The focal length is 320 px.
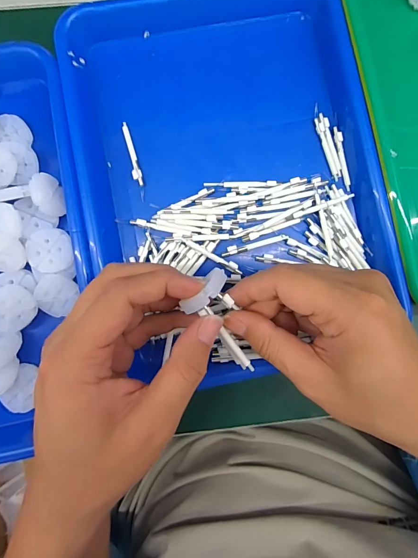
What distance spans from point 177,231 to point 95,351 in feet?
0.438

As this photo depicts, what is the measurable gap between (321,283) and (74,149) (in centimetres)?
22.2

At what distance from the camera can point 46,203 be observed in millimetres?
265

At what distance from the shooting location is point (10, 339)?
287 millimetres

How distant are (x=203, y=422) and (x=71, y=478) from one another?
136 mm

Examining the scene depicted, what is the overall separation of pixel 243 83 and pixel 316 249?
0.171 metres

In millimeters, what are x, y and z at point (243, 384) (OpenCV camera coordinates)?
(32, 90, 299)

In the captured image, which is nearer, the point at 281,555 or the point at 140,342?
the point at 140,342

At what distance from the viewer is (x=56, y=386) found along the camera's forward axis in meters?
0.177

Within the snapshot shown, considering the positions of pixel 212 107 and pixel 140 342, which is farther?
pixel 212 107

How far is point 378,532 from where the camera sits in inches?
10.37

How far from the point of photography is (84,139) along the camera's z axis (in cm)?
26.9

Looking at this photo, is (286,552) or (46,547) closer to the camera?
(46,547)

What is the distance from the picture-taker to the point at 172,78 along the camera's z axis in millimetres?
289

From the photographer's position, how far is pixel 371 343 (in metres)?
0.167

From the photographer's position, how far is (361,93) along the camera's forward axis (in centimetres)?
25.0

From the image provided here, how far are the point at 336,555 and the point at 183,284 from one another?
0.737 feet

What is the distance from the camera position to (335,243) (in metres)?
0.276

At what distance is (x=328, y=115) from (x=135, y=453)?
29.2 cm

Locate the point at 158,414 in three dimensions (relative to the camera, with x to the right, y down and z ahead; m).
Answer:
(-0.026, 0.070, 0.188)

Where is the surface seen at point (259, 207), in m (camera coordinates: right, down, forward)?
(0.046, -0.065, 0.277)

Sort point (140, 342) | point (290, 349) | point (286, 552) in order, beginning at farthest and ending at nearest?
point (286, 552) > point (140, 342) > point (290, 349)

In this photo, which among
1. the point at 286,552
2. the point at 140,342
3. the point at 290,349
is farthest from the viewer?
the point at 286,552
